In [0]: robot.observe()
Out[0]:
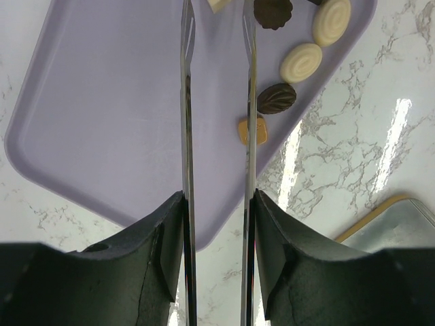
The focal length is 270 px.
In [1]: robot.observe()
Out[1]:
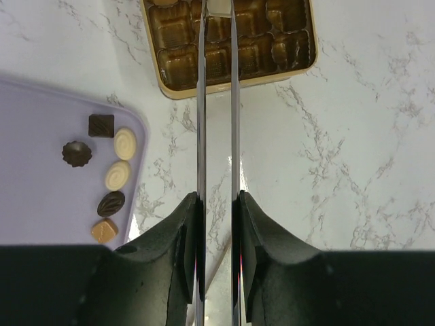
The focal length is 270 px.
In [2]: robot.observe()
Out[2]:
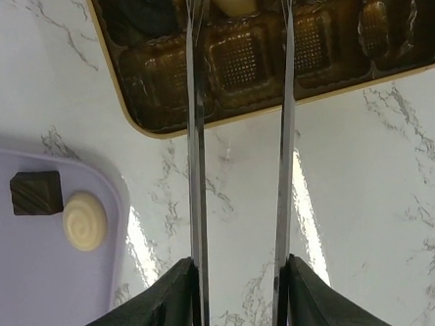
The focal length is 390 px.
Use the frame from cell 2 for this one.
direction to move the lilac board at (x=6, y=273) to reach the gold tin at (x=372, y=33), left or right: right
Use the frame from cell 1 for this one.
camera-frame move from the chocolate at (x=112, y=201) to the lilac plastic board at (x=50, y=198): 7 centimetres to the left, 0 centimetres up and 0 centimetres back
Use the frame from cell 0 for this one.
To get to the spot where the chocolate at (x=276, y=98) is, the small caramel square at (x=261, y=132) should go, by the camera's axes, 1 centimetre to the right, 3 centimetres up and 2 centimetres back.
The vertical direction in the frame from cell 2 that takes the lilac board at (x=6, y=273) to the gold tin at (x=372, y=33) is up.
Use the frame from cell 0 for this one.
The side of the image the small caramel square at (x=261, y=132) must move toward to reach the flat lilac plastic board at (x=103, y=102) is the left.
